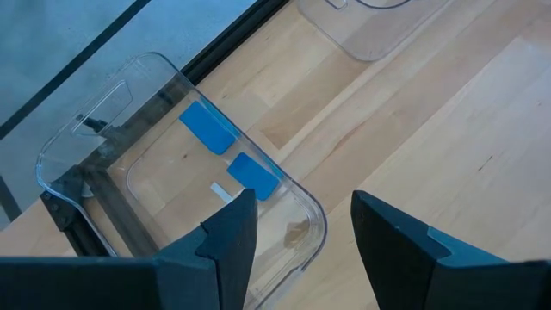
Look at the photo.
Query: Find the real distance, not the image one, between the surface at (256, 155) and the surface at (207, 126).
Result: About 7.0 cm.
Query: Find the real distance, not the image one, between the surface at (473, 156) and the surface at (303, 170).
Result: About 18.9 cm.
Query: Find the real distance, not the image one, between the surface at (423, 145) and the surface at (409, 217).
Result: About 27.2 cm.
